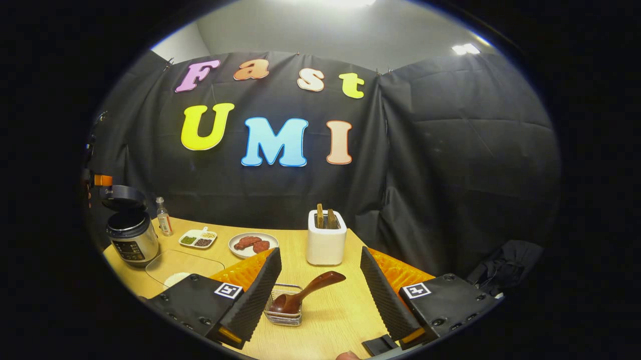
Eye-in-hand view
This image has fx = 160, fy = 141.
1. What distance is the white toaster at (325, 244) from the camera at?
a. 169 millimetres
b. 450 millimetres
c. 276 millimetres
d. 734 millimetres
b. 450 millimetres
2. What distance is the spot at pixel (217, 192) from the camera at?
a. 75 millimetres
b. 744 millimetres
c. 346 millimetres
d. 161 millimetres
b. 744 millimetres
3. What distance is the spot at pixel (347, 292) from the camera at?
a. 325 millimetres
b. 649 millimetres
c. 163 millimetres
a. 325 millimetres
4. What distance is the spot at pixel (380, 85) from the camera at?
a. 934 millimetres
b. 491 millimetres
a. 934 millimetres
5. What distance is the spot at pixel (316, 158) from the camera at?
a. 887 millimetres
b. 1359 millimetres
a. 887 millimetres
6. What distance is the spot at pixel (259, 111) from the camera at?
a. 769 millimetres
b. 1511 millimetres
a. 769 millimetres
